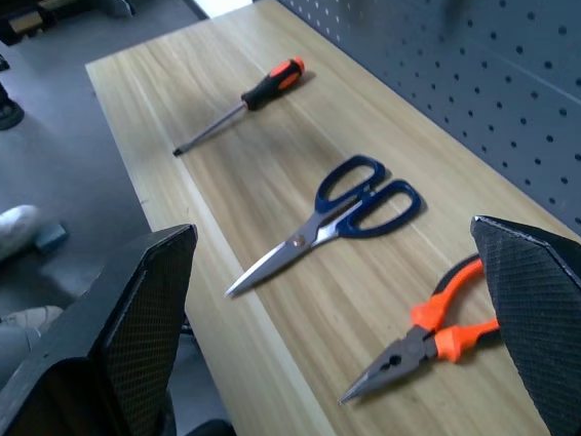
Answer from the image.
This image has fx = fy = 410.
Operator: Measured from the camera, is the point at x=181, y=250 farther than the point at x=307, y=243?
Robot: no
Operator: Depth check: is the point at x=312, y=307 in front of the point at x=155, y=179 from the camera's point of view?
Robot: yes
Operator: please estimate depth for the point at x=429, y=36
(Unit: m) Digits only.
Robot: 0.358
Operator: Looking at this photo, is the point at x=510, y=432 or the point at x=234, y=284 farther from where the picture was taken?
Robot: point at x=234, y=284
